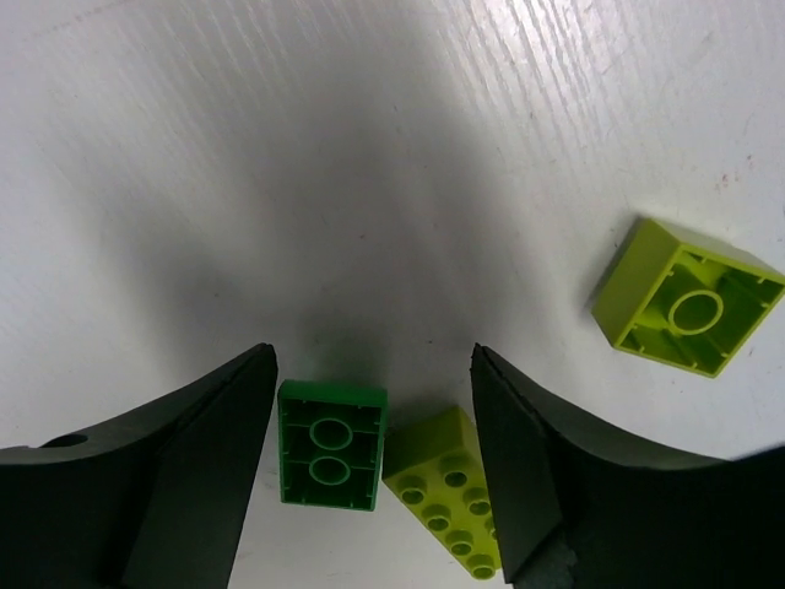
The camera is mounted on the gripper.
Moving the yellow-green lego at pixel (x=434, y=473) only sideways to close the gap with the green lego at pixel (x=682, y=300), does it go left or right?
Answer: Right.
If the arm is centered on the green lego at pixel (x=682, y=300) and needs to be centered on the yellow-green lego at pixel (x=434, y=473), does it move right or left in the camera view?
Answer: Left.
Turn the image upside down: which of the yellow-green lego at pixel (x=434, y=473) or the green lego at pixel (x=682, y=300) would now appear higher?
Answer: The yellow-green lego.
